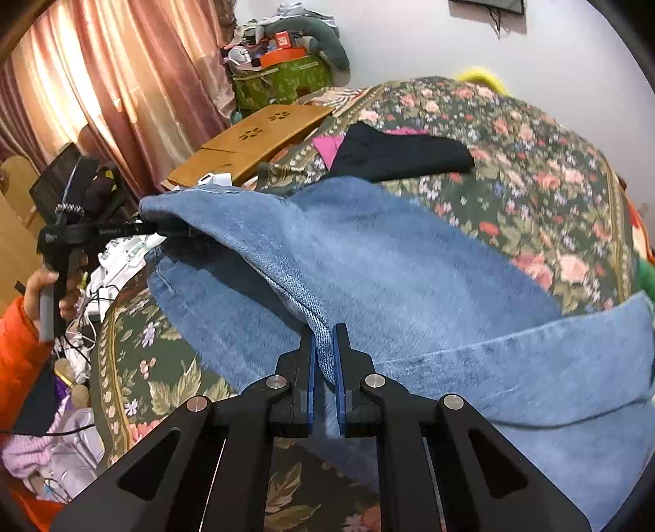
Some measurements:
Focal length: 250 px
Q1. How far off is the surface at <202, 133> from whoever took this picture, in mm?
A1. Around 1365 mm.

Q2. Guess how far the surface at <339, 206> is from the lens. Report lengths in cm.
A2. Close to 26.1 cm.

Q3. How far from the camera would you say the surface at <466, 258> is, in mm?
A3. 182 mm.

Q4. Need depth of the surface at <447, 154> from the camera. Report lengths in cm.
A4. I'd estimate 29.6 cm.

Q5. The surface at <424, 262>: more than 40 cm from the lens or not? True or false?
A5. False.

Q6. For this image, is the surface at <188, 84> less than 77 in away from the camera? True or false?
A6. True.

